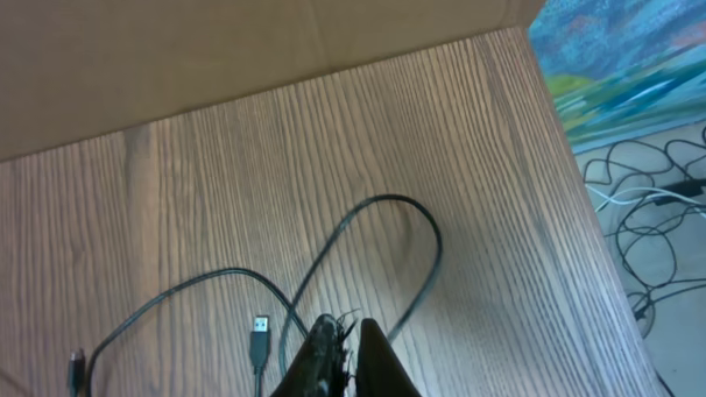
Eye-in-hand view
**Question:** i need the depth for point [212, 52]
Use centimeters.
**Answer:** ~31.8 centimeters.

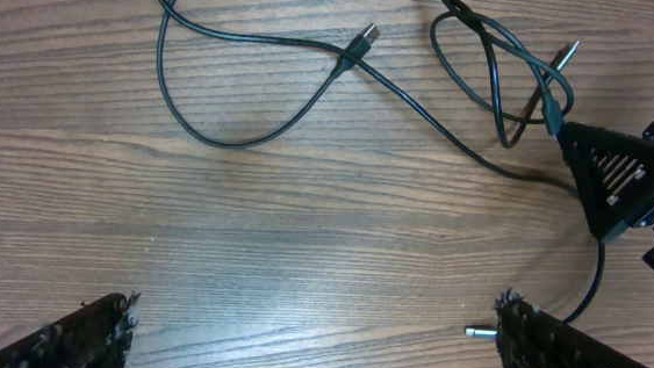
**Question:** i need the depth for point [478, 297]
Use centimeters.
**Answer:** ~36.1 centimeters.

